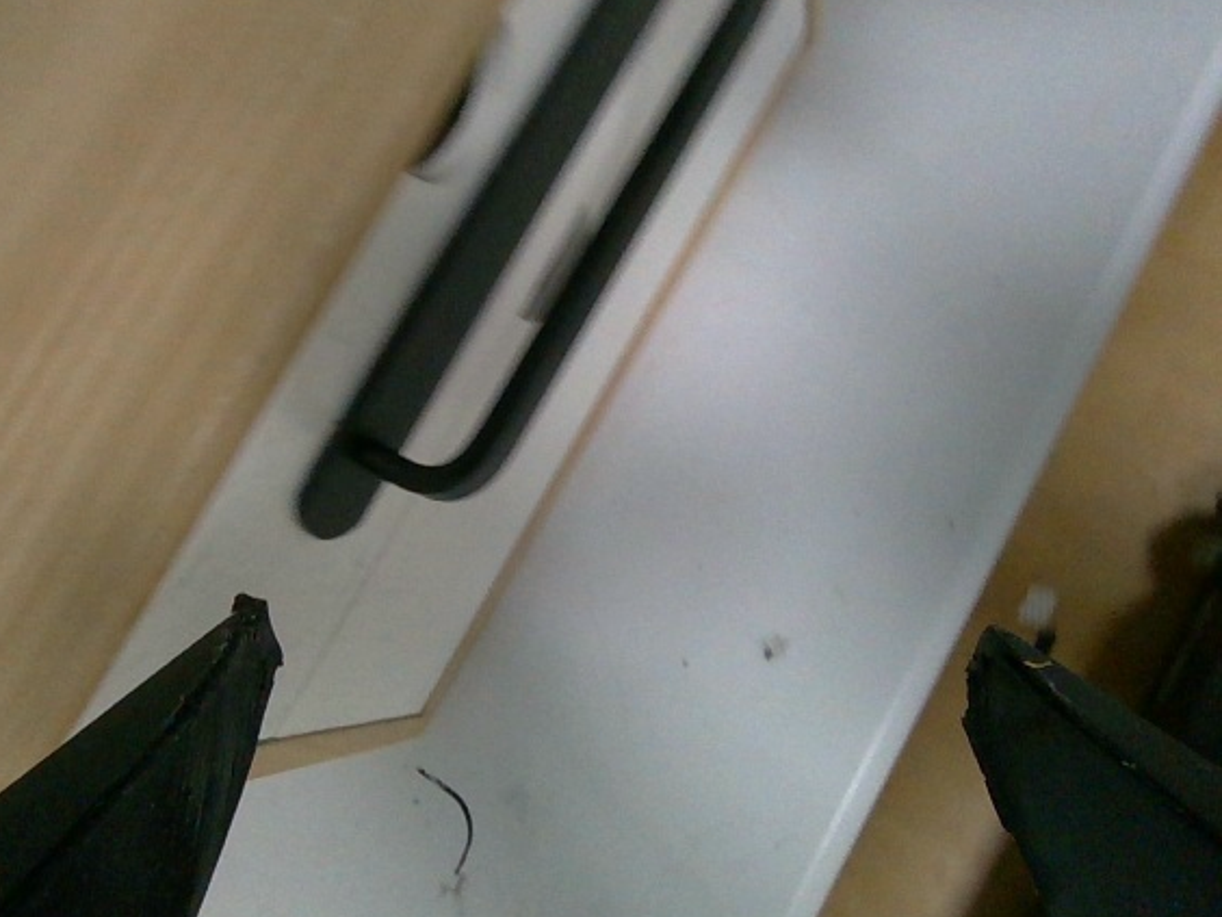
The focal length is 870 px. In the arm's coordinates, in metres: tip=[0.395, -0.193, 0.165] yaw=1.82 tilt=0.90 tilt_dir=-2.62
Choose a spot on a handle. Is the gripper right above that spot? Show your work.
Handle: at (529, 228)
Spot straight below the gripper: (748, 698)
Gap right in the picture ≈ -0.032 m
Gap up in the picture ≈ 0.099 m
Picture right, in the arm's axes = (cos(yaw), sin(yaw)) = (cos(1.82), sin(1.82)) = (-0.247, 0.969)
Picture up, in the arm's axes = (-sin(yaw), cos(yaw)) = (-0.969, -0.247)
Move = gap right · picture right + gap up · picture up = -0.032 · (-0.247, 0.969) + 0.099 · (-0.969, -0.247) = (-0.088, -0.055) m
New position = tip + move = (0.395, -0.193) + (-0.088, -0.055) = (0.307, -0.248) m
Length of the move = √((-0.088)² + (-0.055)²) = 0.104 m
Lined up (within 0.02 m)? 0.104 ≥ 0.02, so no
